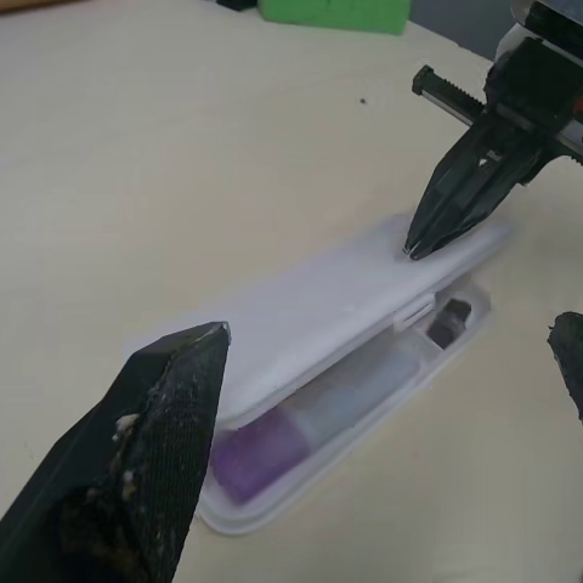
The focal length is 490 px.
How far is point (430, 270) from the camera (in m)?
0.240
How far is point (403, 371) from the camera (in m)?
0.250
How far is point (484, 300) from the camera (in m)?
0.301
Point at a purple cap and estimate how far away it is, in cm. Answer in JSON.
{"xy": [253, 456], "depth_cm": 20.1}
